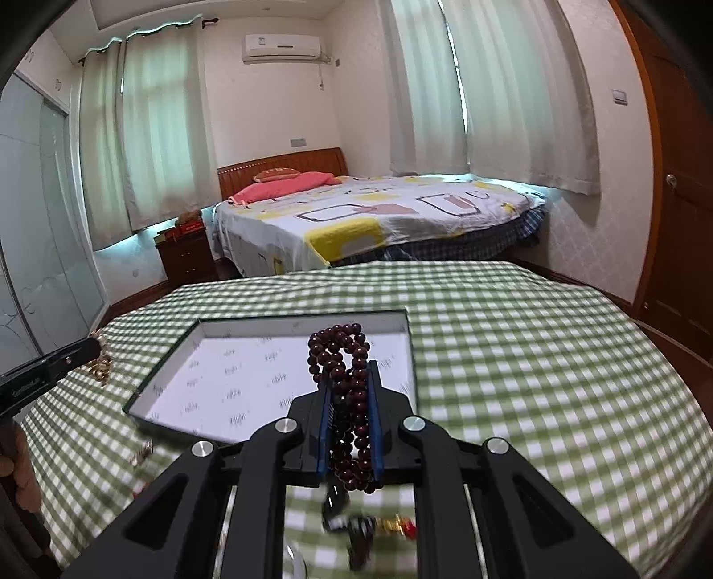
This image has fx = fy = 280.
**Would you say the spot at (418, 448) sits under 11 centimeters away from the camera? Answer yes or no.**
Yes.

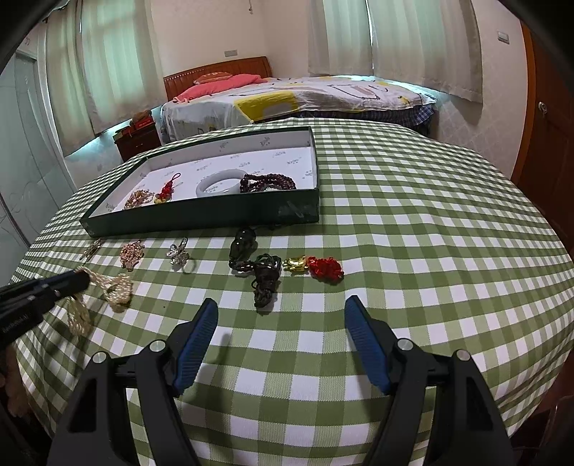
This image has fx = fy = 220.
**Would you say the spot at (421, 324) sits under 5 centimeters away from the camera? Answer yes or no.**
No.

